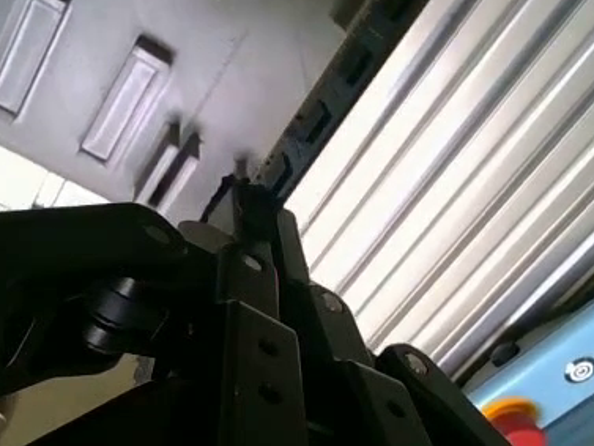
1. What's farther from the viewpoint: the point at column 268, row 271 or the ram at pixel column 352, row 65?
ram at pixel column 352, row 65
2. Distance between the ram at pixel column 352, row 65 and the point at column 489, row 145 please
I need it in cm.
17.9
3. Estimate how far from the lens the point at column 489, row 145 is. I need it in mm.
315
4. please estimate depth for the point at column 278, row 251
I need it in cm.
14.2
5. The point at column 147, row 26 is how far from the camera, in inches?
10.1
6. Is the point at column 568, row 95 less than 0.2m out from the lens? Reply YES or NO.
NO
